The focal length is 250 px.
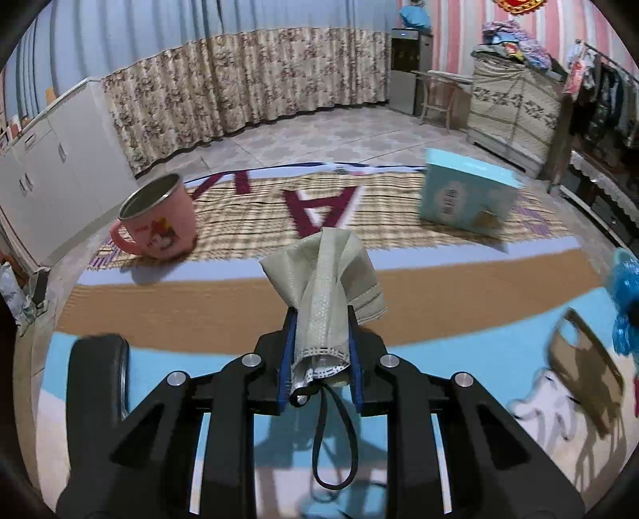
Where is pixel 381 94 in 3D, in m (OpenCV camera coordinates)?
(0.716, -1.834, 2.354)

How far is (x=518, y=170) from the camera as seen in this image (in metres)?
1.391

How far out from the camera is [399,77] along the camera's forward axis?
2.042 meters

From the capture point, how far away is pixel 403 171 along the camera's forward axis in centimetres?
32.7

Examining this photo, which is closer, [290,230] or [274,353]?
[274,353]

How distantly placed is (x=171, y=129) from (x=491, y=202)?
216.5 cm

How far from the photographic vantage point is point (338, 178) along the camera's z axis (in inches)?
12.42

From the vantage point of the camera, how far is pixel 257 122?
6.557ft

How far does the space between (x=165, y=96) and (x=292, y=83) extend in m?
1.147

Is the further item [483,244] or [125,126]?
[125,126]

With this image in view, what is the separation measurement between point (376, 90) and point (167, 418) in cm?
302.9

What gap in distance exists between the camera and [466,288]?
18.8 centimetres

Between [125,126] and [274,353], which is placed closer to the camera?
[274,353]

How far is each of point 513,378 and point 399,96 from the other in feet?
9.339

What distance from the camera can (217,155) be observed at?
1632 millimetres

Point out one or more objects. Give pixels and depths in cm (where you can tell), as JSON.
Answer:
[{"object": "crumpled grey-beige face mask", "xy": [324, 272], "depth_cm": 11.1}, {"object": "pale blue box", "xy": [467, 196], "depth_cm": 21.4}, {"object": "bag", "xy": [627, 296]}, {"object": "striped mat", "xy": [224, 304], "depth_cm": 18.9}, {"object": "pink cup", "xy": [160, 224], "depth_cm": 18.8}]

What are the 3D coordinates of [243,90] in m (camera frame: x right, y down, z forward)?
(-0.647, -1.398, 1.709)

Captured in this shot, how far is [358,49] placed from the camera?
1873 mm
